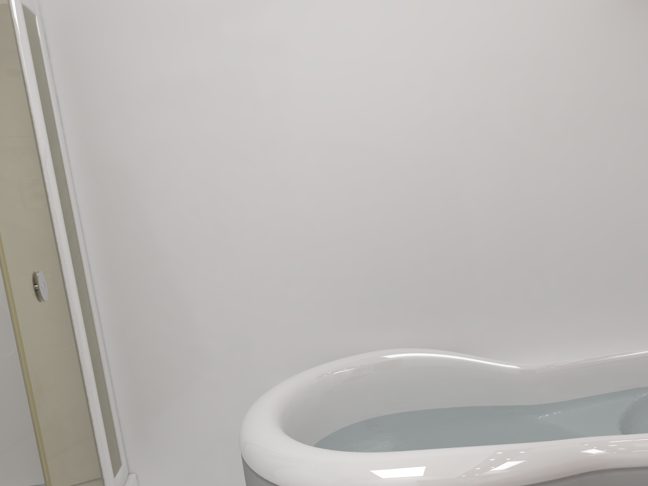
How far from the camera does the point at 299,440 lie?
1.84 m

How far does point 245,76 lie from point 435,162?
82 centimetres

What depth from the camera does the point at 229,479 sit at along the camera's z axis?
2.37 m

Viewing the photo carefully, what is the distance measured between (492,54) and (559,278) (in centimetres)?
90

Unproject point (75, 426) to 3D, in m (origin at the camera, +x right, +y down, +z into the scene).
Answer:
(-0.89, 0.66, 2.01)

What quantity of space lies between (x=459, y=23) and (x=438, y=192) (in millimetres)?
644

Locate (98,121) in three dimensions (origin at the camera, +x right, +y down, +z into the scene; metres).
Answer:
(-0.91, -0.49, 2.26)

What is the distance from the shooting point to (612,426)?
5.74 feet

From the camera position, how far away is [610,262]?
85.8 inches

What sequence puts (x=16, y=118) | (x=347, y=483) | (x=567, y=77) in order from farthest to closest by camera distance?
1. (x=567, y=77)
2. (x=16, y=118)
3. (x=347, y=483)

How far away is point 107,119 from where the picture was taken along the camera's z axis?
2262 mm

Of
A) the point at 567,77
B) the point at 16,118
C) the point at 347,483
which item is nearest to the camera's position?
the point at 347,483

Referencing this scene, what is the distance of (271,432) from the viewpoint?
1.55 m

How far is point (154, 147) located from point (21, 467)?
1.50m

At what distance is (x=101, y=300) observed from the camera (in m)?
2.33

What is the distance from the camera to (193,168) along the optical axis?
7.40ft

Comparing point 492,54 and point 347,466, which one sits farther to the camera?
point 492,54

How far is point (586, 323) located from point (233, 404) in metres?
1.46

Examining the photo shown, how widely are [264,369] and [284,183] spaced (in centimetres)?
77

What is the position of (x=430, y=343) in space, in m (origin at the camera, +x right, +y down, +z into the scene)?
(0.43, 0.41, 2.26)

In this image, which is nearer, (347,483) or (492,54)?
(347,483)

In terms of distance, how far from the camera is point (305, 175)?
2229 mm

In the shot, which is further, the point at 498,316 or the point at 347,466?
the point at 498,316
